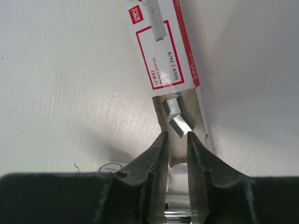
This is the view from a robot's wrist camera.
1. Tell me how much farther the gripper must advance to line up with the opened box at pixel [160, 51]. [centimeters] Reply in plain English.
The along-axis distance from the fingertips to the opened box at pixel [160, 51] works out to 3.8 centimeters.
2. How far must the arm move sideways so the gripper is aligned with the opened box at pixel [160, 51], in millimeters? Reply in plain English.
The lateral move that lines the hand up with the opened box at pixel [160, 51] is 11 millimeters to the left.
